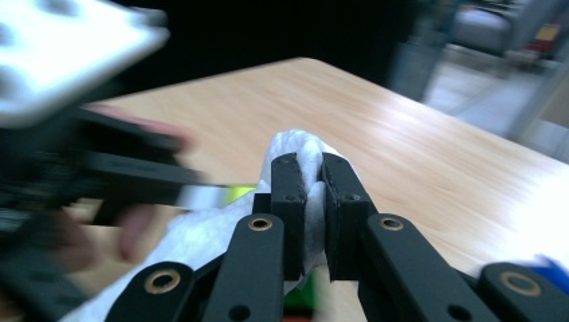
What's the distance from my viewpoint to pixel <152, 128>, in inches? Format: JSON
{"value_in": 5.6}

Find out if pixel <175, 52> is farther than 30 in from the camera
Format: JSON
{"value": true}

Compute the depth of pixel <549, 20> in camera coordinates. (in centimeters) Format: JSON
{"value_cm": 247.1}

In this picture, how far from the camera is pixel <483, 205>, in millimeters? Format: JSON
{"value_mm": 303}

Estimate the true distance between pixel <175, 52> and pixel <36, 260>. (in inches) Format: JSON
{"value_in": 41.9}

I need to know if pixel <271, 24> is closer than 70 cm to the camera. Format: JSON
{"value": false}

